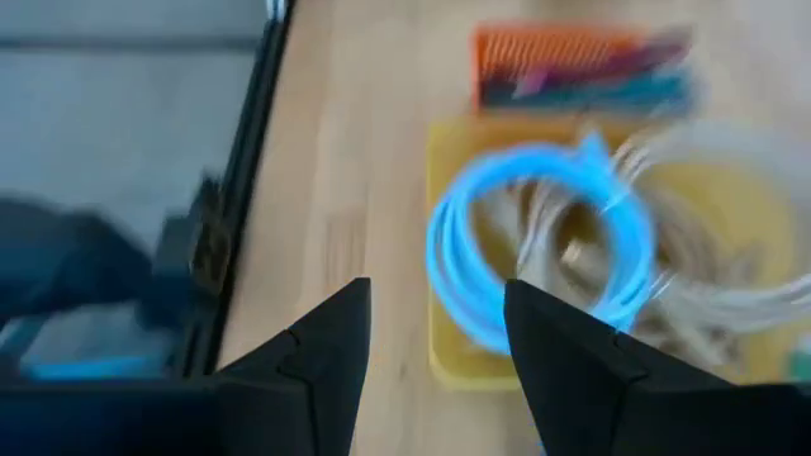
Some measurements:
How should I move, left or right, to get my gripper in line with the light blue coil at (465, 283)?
right
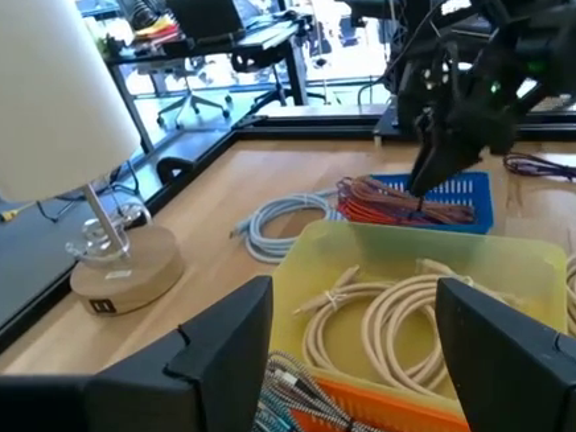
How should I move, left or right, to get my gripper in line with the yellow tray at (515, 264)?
right
